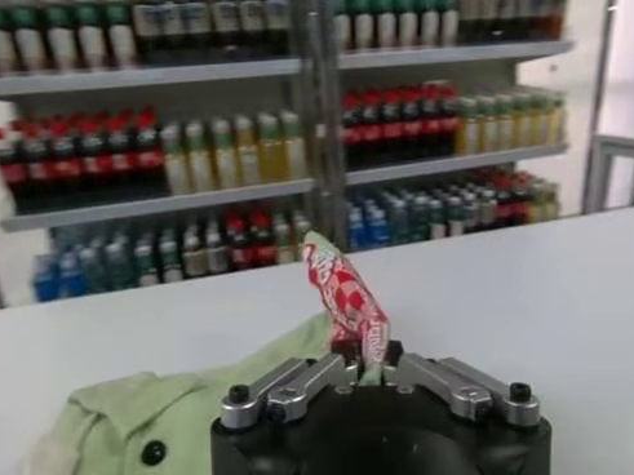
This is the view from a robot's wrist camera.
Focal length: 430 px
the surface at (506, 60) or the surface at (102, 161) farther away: surface at (506, 60)
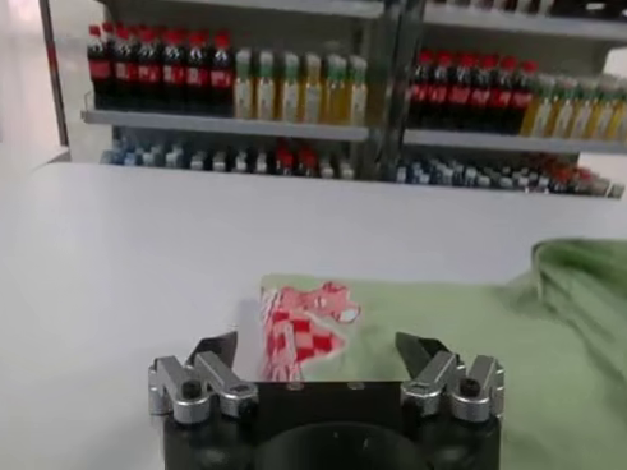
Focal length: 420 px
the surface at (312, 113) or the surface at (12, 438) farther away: surface at (312, 113)
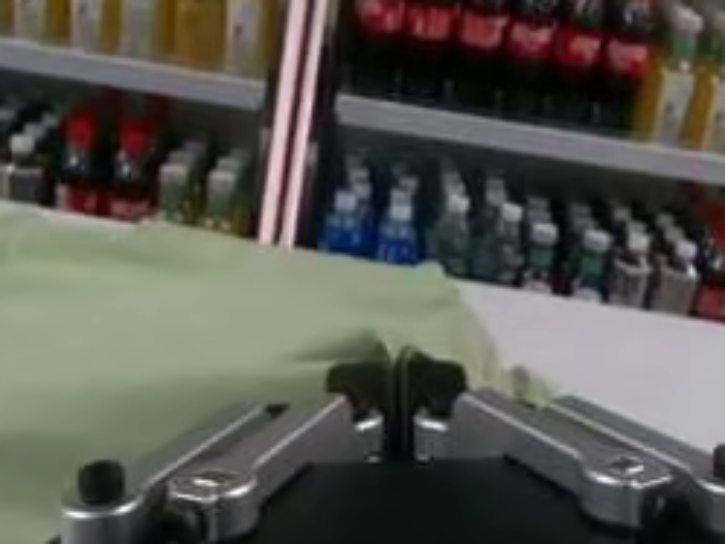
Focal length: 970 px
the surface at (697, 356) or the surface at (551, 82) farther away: surface at (551, 82)
